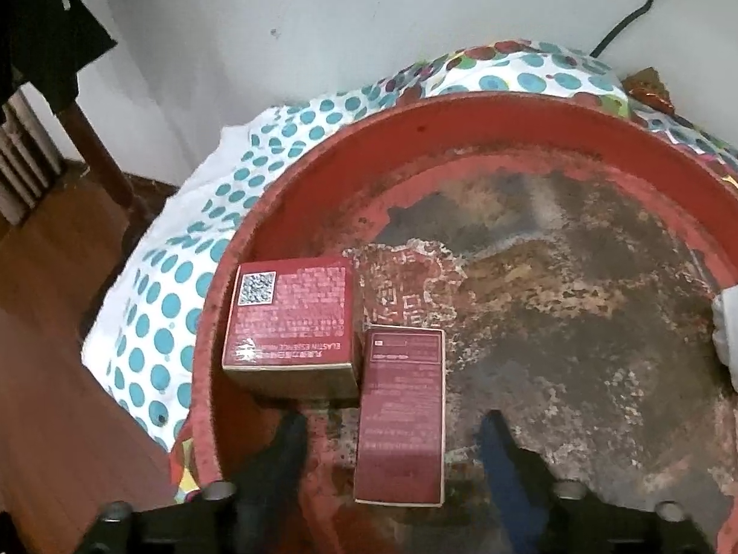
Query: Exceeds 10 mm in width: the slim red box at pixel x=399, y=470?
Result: Yep.
